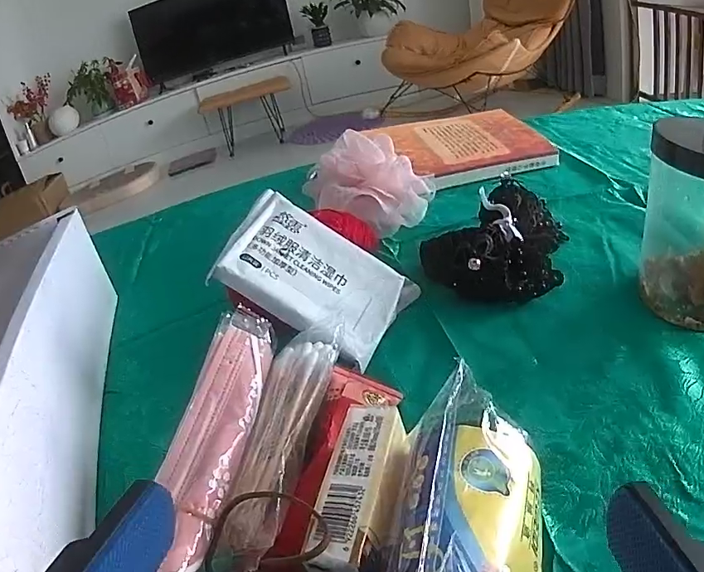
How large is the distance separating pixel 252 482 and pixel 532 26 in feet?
7.461

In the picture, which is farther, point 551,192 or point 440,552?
point 551,192

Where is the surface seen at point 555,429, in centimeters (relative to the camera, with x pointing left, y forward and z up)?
(-10.1, 23.4, -7.1)

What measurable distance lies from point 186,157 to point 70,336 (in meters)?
2.609

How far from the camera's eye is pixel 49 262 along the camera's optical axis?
1.010 ft

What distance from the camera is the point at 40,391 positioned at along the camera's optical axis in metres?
0.239

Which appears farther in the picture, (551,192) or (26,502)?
(551,192)

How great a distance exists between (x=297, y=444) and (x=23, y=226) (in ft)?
9.542

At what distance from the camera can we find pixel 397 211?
1.337ft

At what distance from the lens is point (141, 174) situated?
252.2 cm

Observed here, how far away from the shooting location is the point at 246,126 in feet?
8.839

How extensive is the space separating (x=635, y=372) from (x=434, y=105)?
7.580 feet

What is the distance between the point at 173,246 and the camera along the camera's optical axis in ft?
1.687

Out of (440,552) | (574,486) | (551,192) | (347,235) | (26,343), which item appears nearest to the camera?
(440,552)

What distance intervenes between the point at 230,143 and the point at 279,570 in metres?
2.703

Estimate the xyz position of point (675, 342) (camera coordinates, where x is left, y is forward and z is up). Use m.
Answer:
(-0.193, 0.260, -0.030)

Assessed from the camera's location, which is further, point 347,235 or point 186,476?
point 347,235

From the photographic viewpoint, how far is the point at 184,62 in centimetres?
261.1

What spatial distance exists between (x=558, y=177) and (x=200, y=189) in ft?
6.767

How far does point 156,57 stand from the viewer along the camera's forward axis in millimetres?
2563

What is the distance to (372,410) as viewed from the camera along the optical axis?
0.667 ft

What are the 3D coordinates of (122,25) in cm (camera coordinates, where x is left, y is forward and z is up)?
(132.3, 244.3, 151.4)

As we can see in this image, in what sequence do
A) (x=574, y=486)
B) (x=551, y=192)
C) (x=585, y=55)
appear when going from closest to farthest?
(x=574, y=486)
(x=551, y=192)
(x=585, y=55)
